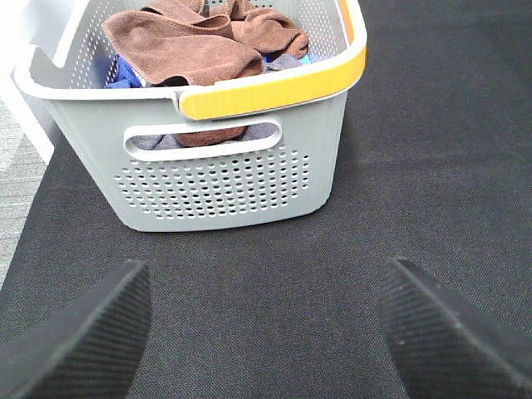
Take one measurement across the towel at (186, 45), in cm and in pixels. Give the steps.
Physical span ≈ 13.5 cm
Endpoints: (113, 45), (244, 45)
Span in pixels = 244 - 113 = 131 px
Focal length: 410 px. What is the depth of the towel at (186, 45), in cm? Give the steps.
Depth = focal length * physical span / span in pixels = 410 * 13.5 / 131 = 42.3 cm
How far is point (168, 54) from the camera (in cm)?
44.4
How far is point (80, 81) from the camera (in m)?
0.404
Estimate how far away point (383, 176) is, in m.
0.465
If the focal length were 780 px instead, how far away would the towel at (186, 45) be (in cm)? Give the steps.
Depth = focal length * physical span / span in pixels = 780 * 13.5 / 131 = 80.4 cm
